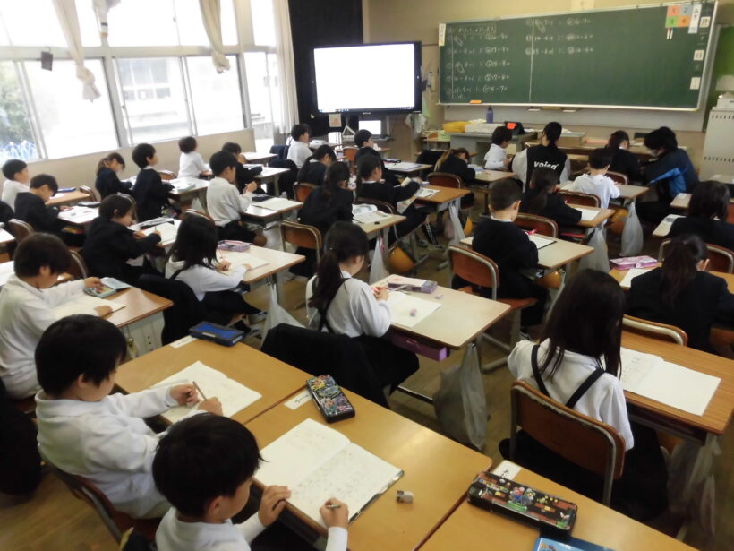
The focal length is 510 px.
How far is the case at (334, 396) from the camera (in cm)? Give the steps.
Edges: (317, 376), (343, 420)
Actual size ≈ 16.5 cm
Size in the image = √((343 − 317)² + (420 − 376)²) = 51 px
Depth = focal length × actual size ÷ size in the image = 510 × 16.5 ÷ 51 = 165.0 cm
